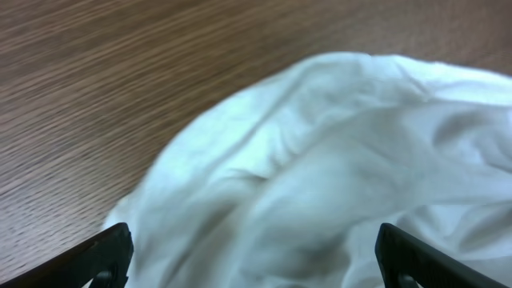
By how much, and which way, is the white garment @ (362, 142) off to the side of the gripper, in centimetres? Digits only. Use signs: + is left. -> -5.9
How much does the wrist need to advance for the fingertips to be even with the white garment @ (362, 142), in centimetres? Digits only. -> 5.8
Along the gripper frame's vertical axis, how far is the white garment @ (362, 142) from where the gripper points, in centimetres? Digits only. Use signs: + is up. -> +1.0
